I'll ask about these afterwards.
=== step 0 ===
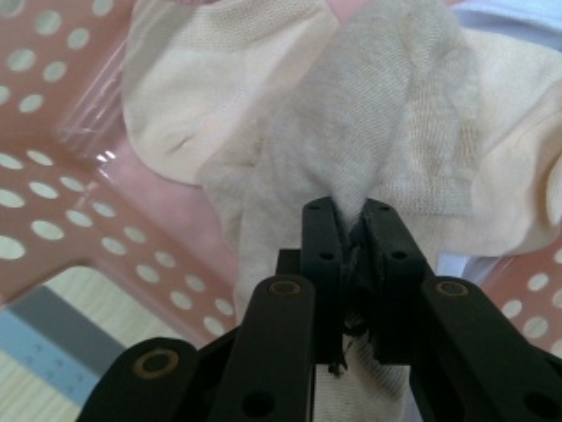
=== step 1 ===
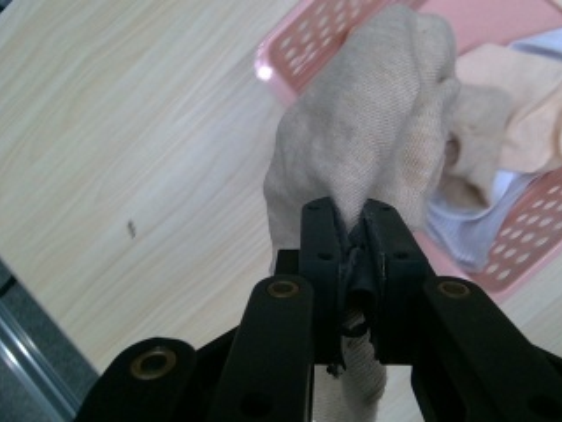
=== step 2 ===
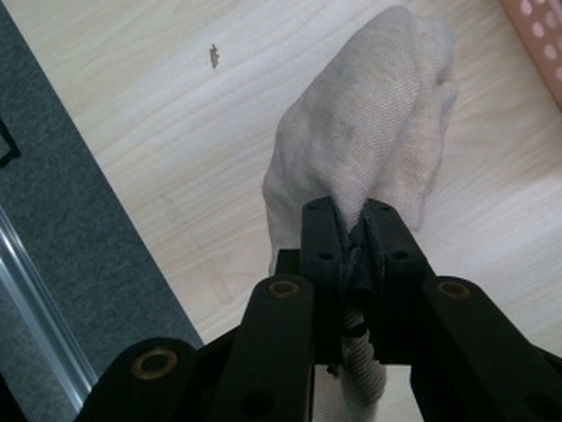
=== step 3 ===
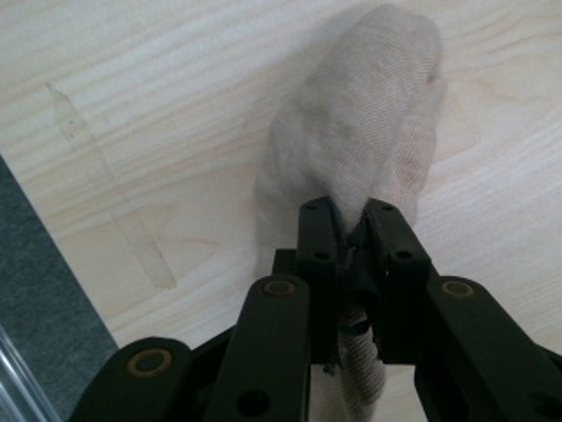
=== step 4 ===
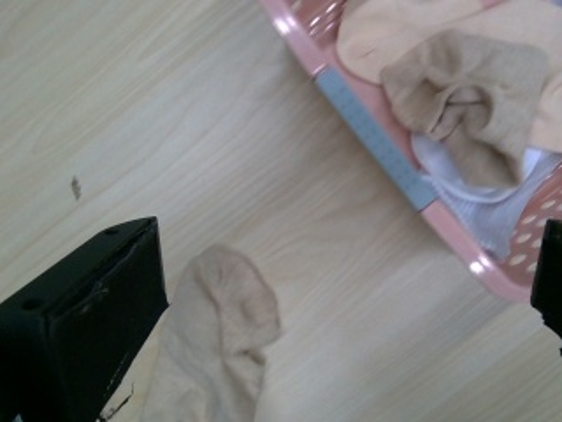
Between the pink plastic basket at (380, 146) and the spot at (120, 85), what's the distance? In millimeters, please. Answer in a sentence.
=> The Euclidean distance from the pink plastic basket at (380, 146) to the spot at (120, 85) measures 195 millimetres.
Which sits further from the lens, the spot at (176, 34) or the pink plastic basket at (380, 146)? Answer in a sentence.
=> When the pink plastic basket at (380, 146) and the spot at (176, 34) are compared by camera distance, the farther is the spot at (176, 34).
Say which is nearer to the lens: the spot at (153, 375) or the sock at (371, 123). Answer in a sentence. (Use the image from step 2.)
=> For the spot at (153, 375) versus the sock at (371, 123), closer to the camera is the spot at (153, 375).
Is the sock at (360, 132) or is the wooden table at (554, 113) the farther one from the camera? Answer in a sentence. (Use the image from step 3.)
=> Between the sock at (360, 132) and the wooden table at (554, 113), the more distant from the lens is the wooden table.
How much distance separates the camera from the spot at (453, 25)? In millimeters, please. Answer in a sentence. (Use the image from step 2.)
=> The z-distance from the camera to the spot at (453, 25) is 239 millimetres.
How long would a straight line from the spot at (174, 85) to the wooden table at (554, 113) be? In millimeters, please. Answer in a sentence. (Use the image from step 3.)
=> Between the spot at (174, 85) and the wooden table at (554, 113), the distance is 151 millimetres.
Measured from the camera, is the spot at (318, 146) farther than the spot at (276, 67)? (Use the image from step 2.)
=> No.
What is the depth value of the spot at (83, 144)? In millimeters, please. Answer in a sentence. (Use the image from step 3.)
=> Looking through the camera, the spot at (83, 144) is about 155 millimetres away.
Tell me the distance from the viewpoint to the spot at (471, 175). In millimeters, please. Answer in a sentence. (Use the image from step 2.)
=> Along the camera's viewing axis, the spot at (471, 175) is 246 millimetres out.
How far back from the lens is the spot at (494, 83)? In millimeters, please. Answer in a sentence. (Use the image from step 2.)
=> Measured from the camera, the spot at (494, 83) is 239 millimetres away.
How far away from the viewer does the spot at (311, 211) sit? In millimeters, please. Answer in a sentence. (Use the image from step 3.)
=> From the look of it, the spot at (311, 211) is 98 millimetres from the camera.
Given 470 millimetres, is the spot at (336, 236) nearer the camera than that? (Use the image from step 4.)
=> Yes.
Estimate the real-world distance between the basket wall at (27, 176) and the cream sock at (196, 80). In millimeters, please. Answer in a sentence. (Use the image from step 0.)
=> The basket wall at (27, 176) and the cream sock at (196, 80) sit about 70 millimetres from each other.
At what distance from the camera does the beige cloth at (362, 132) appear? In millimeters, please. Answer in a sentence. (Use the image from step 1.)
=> The depth at the beige cloth at (362, 132) is 102 millimetres.
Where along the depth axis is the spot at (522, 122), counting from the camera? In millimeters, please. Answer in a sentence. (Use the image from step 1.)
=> Along the camera's viewing axis, the spot at (522, 122) is 258 millimetres out.
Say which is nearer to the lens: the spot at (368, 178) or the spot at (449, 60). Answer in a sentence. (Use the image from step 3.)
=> Depth-wise, of the spot at (368, 178) and the spot at (449, 60), the nearer is the spot at (368, 178).
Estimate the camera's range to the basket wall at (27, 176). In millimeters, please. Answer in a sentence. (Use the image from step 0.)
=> The range from the camera to the basket wall at (27, 176) is 138 millimetres.
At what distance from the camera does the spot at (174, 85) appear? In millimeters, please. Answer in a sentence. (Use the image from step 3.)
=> The distance between the lens and the spot at (174, 85) is 149 millimetres.
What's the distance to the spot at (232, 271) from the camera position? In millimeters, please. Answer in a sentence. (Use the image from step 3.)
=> The depth at the spot at (232, 271) is 163 millimetres.
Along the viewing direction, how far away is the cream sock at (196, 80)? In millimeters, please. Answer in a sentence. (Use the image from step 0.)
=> The cream sock at (196, 80) lies at roughly 157 millimetres from the camera.
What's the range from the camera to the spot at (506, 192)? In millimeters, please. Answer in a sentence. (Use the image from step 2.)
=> The spot at (506, 192) appears at a camera distance of 244 millimetres.
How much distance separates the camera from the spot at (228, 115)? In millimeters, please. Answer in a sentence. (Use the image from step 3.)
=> Seen from the camera, the spot at (228, 115) lies at a depth of 151 millimetres.
